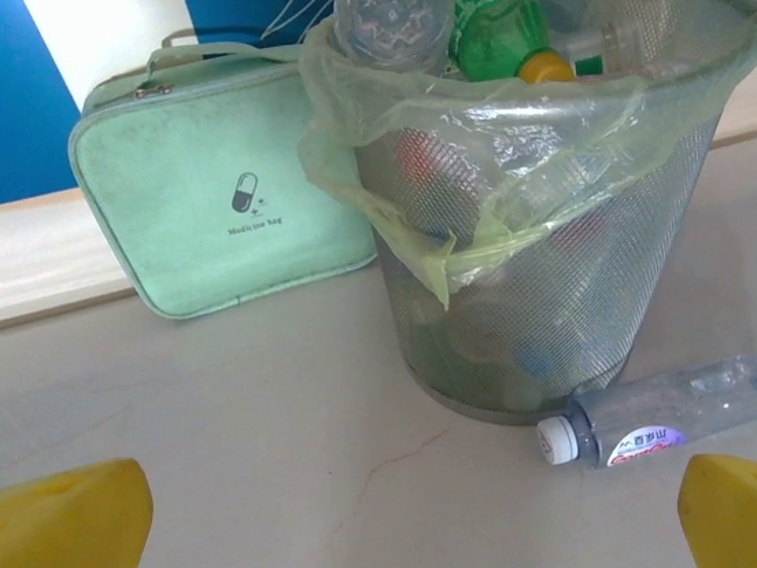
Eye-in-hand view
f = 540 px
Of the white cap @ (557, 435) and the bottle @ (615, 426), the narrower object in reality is the white cap.
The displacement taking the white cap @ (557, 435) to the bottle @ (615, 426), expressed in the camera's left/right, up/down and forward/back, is 40 millimetres to the right, 8 millimetres up and 4 millimetres back.
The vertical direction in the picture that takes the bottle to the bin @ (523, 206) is up.
